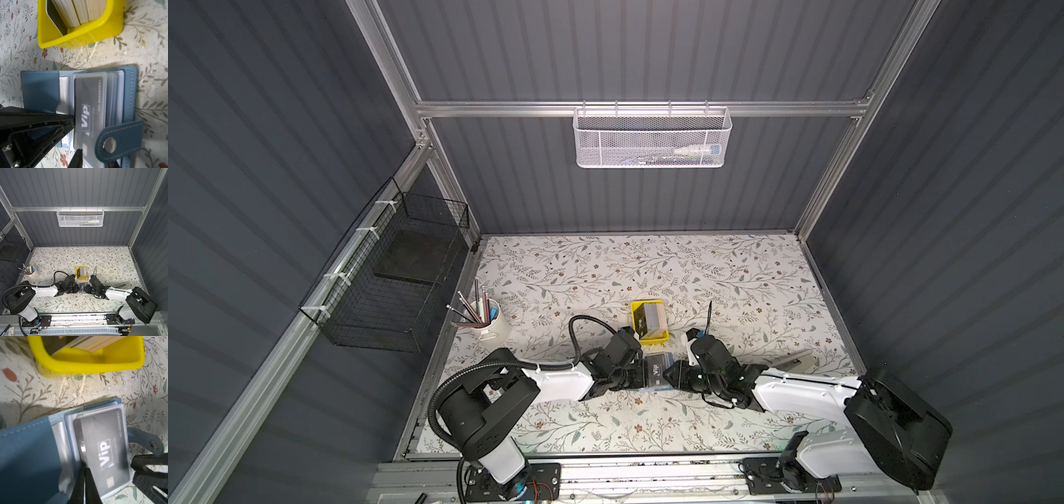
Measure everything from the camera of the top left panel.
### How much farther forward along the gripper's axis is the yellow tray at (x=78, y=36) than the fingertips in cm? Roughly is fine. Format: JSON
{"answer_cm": 4}

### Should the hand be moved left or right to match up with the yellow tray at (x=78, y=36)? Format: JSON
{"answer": "left"}

